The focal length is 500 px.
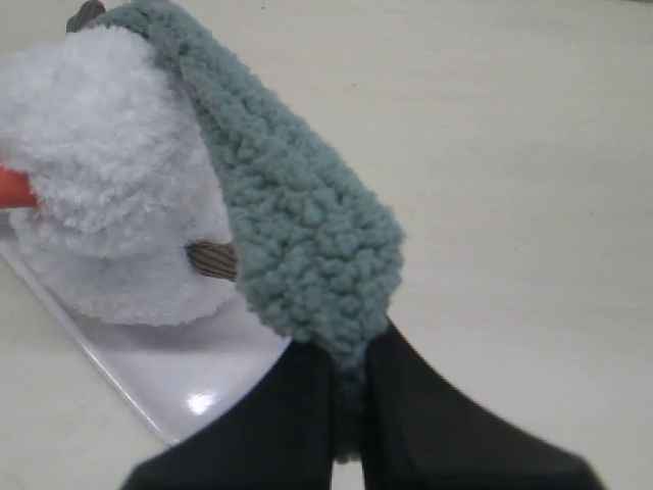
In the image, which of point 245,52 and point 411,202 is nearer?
point 411,202

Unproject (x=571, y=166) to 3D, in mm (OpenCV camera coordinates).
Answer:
(224, -53, 461)

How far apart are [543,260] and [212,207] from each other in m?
0.279

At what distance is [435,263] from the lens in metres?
0.395

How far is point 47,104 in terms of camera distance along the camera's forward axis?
20.3cm

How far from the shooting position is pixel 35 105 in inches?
7.98

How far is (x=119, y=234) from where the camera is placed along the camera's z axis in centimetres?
22.0

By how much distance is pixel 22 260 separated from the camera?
1.179ft

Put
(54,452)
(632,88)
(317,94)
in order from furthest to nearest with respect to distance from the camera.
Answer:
(632,88), (317,94), (54,452)

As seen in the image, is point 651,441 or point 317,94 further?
point 317,94

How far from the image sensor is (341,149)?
0.445 m

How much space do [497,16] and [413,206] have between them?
285 millimetres

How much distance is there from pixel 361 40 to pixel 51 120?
1.255 ft

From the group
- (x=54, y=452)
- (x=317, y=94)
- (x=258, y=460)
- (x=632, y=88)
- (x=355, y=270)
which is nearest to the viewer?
(x=258, y=460)

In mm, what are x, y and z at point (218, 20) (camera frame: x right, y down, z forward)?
(-109, -209, 517)

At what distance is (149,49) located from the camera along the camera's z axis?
22.5 centimetres

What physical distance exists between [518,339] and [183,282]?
0.244m

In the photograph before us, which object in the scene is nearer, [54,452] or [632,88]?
[54,452]

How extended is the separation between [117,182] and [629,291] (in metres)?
0.383

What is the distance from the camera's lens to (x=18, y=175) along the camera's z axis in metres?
0.209

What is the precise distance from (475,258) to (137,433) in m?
0.272

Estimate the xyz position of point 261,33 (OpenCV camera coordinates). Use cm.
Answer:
(-6.5, -19.5, 51.3)

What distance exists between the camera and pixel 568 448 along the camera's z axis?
335 millimetres
